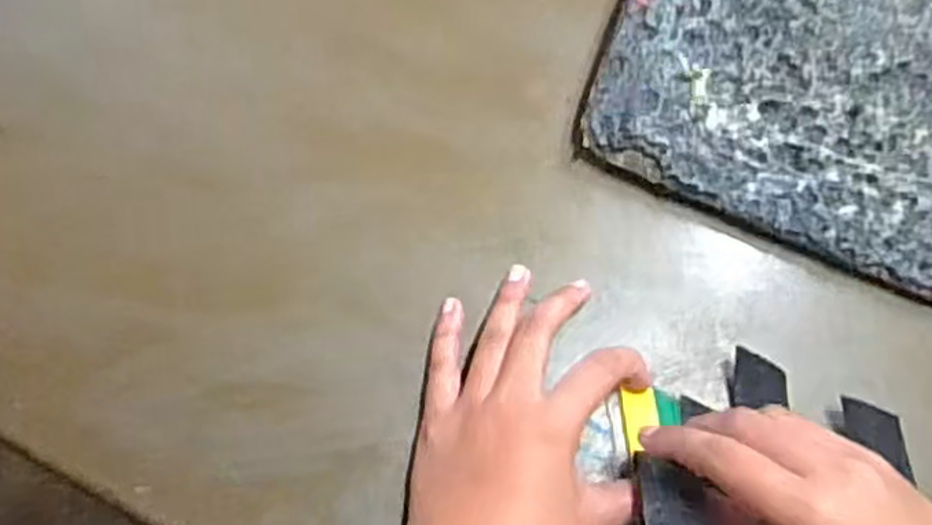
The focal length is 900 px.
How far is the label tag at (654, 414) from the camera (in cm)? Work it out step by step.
Edges: (630, 390), (630, 455)
Physical span ~ 3.1 cm
Apparent span = 455 - 390 = 65 px
Distance from the camera = focal length * physical span / apparent span = 900 * 3.1 / 65 = 42.9 cm
